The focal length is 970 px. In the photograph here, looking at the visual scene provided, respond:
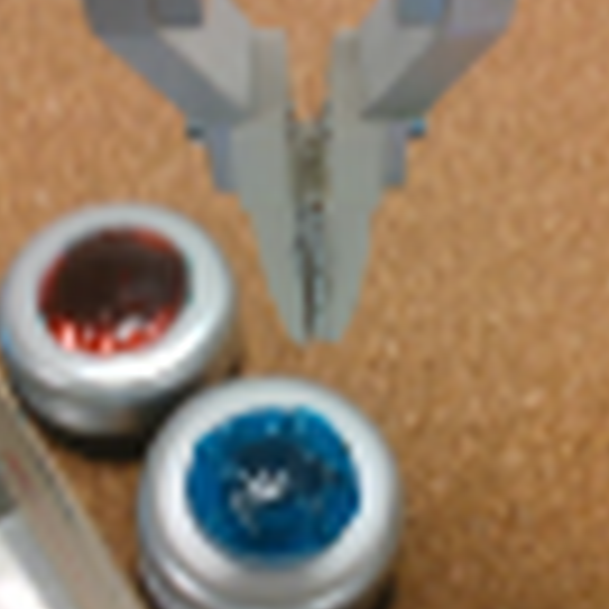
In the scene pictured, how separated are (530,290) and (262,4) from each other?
6.78 inches

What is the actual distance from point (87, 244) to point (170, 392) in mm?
50

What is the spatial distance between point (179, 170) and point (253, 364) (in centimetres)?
8.6

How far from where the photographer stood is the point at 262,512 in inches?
9.08

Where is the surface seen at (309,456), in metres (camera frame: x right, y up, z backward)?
(0.001, -0.037, -0.239)

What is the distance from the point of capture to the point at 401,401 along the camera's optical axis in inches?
11.78

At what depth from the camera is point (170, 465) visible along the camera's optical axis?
0.792 feet

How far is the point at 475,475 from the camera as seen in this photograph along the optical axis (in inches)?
11.26

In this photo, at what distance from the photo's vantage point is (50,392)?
26.6cm

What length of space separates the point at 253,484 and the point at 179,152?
0.161 meters

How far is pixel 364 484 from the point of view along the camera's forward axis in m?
0.241

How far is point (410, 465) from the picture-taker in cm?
28.7

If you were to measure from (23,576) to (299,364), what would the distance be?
19.26 inches

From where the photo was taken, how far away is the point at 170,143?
14.13 inches

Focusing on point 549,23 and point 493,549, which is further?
point 549,23

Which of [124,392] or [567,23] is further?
[567,23]

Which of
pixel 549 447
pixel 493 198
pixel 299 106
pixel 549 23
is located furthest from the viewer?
pixel 549 23

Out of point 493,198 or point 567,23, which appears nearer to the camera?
point 493,198

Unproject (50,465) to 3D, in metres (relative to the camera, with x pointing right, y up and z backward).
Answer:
(-0.073, -0.047, -0.287)

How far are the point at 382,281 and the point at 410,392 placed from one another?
4.3 centimetres

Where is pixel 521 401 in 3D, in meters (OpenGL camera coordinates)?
(0.067, -0.030, -0.300)

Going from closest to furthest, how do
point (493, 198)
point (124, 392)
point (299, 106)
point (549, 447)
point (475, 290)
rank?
point (124, 392) < point (549, 447) < point (475, 290) < point (493, 198) < point (299, 106)

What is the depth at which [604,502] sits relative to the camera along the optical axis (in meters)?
0.282
